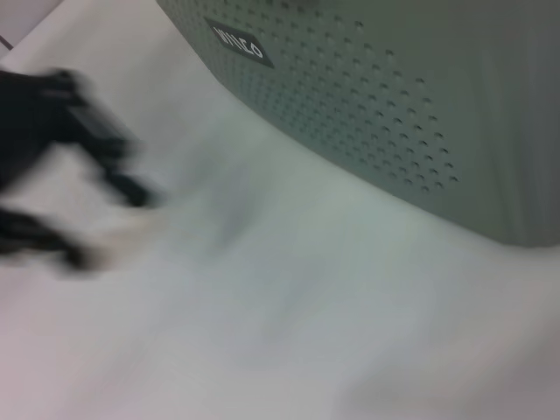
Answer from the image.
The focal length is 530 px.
Is point (82, 172) nearer the camera than point (496, 195) is? Yes or no?

no

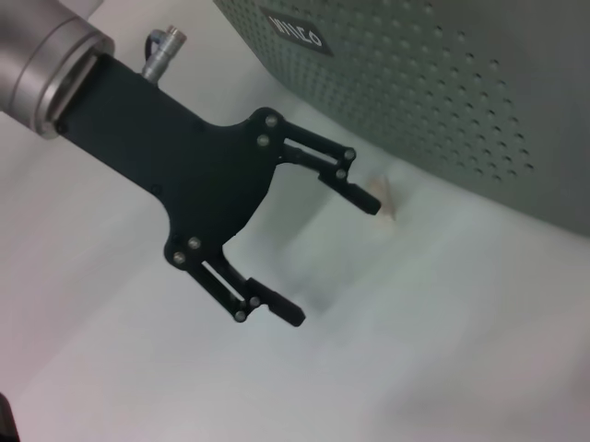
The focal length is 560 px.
Is point (122, 255) nearer the camera than point (169, 88) is? Yes or no?

yes

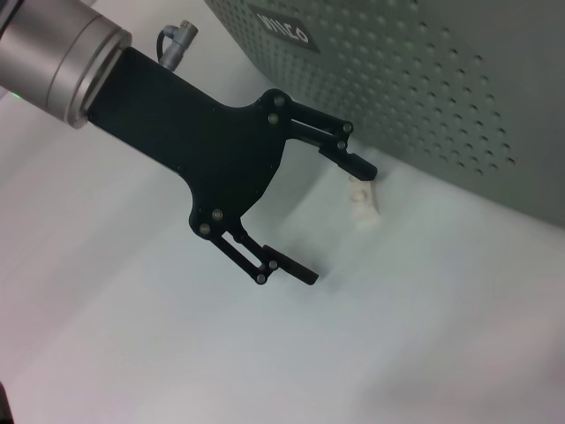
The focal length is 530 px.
Is point (436, 315) nearer the camera than point (36, 238) is? Yes or no?

yes

